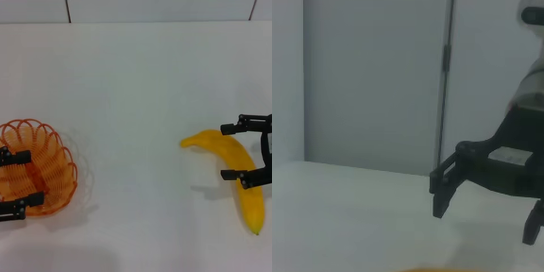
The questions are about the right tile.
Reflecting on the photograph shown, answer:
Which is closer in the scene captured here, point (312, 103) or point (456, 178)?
point (456, 178)

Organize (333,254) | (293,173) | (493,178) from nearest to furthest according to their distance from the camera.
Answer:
(493,178)
(333,254)
(293,173)

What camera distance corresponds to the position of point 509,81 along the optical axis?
3.067ft

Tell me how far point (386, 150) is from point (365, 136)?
0.046 meters

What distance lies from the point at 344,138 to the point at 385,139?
0.255ft

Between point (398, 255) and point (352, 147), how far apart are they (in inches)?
16.22

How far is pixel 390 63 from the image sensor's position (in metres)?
0.975

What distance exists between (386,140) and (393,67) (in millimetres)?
127

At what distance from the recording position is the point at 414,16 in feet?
3.111

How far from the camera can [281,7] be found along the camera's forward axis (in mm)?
914

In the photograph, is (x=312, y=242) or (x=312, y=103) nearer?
(x=312, y=242)

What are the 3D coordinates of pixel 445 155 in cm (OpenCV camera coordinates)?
(6.3, 3.3, 98.6)

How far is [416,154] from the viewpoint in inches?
39.33

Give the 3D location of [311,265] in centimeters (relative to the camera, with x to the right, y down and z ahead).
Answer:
(-10.2, 13.8, 60.0)

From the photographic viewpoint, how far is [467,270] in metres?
0.615

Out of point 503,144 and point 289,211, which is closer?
point 503,144

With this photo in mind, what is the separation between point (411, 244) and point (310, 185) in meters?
0.267

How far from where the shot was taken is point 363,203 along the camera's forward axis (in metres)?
0.811

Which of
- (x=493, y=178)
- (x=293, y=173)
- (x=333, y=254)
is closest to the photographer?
(x=493, y=178)

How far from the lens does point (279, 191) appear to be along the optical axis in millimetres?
844

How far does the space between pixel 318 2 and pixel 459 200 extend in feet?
1.374

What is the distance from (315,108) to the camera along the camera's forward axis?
1.029 m

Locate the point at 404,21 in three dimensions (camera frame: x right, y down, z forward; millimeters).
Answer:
(-6, -187, 953)
